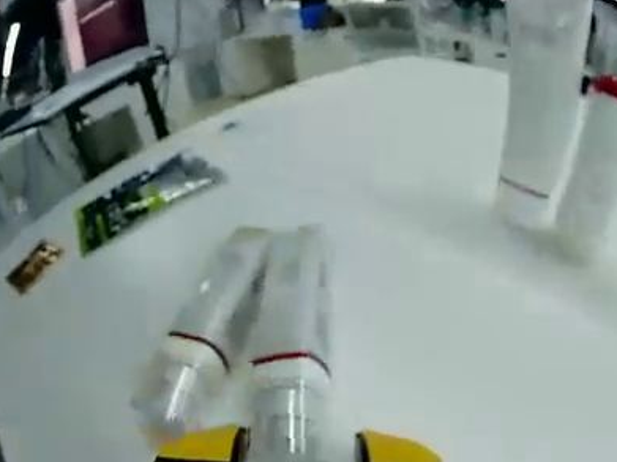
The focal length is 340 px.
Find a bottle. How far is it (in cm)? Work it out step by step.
Pixel: (289, 347)
Edges: (250, 347), (329, 347)
Size in pixels = 329 - 250 = 79 px
Actual size ≈ 3.3 cm
Distance = focal length × actual size / size in pixels = 340 × 3.3 / 79 = 14.2 cm
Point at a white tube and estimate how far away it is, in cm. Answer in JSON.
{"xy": [548, 92], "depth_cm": 12.9}
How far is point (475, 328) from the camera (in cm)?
15.5
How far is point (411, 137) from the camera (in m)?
0.330
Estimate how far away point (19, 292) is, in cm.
23.7
